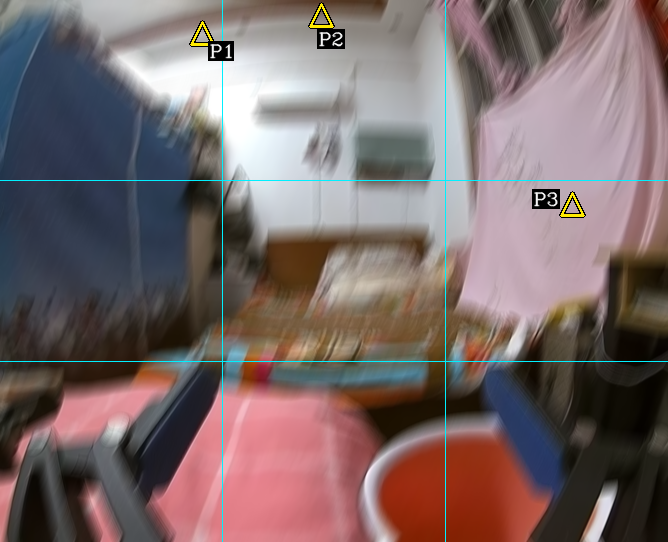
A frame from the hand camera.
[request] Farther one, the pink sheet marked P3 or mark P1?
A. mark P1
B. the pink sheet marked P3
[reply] A. mark P1
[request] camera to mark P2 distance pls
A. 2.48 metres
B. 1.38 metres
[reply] A. 2.48 metres
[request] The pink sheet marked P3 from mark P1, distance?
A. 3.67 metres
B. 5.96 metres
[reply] A. 3.67 metres
